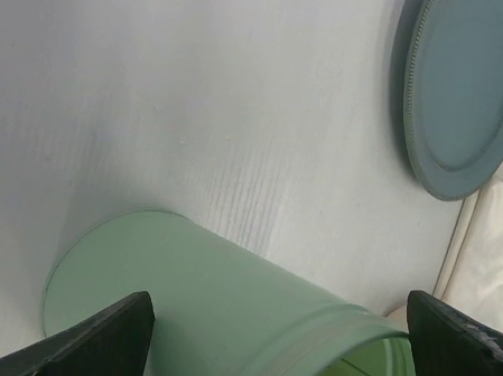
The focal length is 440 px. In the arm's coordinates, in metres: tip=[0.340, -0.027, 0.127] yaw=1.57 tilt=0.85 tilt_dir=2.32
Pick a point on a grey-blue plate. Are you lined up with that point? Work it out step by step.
Grey-blue plate: at (474, 44)
Where the gripper would land if lowered straight down: (276, 296)
Error right in the image ~ 0.315 m
Error up in the image ~ 0.102 m
Image right, in the arm's axes = (cos(yaw), sin(yaw)) = (cos(1.57), sin(1.57)) = (0.001, 1.000)
Image up, in the arm's axes = (-sin(yaw), cos(yaw)) = (-1.000, 0.001)
Move = error right * image right + error up * image up = 0.315 * (0.001, 1.000) + 0.102 * (-1.000, 0.001) = (-0.102, 0.315) m
Goal = tip + move = (0.340, -0.027) + (-0.102, 0.315) = (0.238, 0.288) m
Length of the move = sqrt((-0.102)**2 + 0.315**2) = 0.331 m
Lined up (within 0.02 m)? 0.331 >= 0.02, so no
